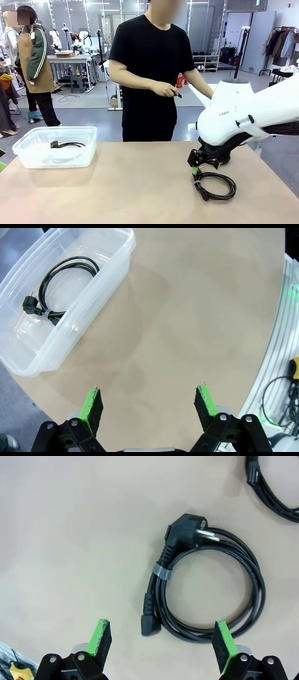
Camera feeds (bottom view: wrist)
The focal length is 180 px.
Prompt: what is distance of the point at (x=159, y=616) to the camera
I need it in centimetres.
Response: It's 23.0cm away.

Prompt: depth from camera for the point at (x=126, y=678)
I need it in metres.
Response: It's 0.277m away.

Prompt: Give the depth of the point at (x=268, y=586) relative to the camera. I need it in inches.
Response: Roughly 8.9in.

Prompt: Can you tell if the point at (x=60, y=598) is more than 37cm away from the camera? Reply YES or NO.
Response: NO

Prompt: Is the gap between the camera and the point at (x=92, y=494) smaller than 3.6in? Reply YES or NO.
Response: NO

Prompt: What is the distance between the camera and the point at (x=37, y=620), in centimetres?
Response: I'd estimate 26.8cm.

